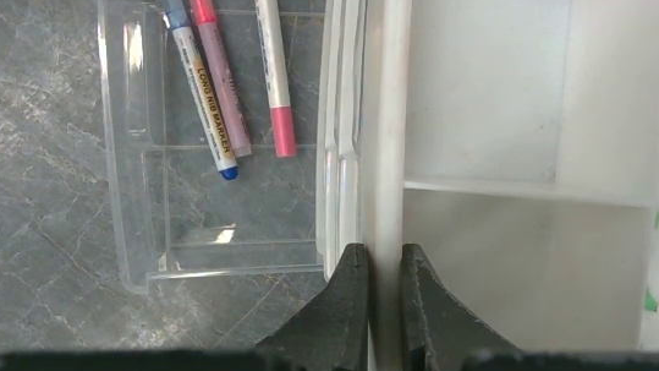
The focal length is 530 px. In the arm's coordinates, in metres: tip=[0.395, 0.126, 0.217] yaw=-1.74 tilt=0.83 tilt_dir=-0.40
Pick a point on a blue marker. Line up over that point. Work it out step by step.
Blue marker: pixel (174, 15)
Going straight down, the gripper lands at: (315, 193)
Error right in the picture ≈ -0.082 m
Error up in the picture ≈ 0.109 m
Picture right, in the arm's axes = (cos(yaw), sin(yaw)) = (cos(-1.74), sin(-1.74)) = (-0.168, -0.986)
Picture up, in the arm's axes = (-sin(yaw), cos(yaw)) = (0.986, -0.168)
Move = error right × picture right + error up × picture up = -0.082 × (-0.168, -0.986) + 0.109 × (0.986, -0.168) = (0.121, 0.063) m
Target = tip + move = (0.395, 0.126) + (0.121, 0.063) = (0.516, 0.189) m
Length of the move = √(0.121² + 0.063²) = 0.136 m
Lined up to begin with (within 0.02 m)? 0.136 ≥ 0.02, so no
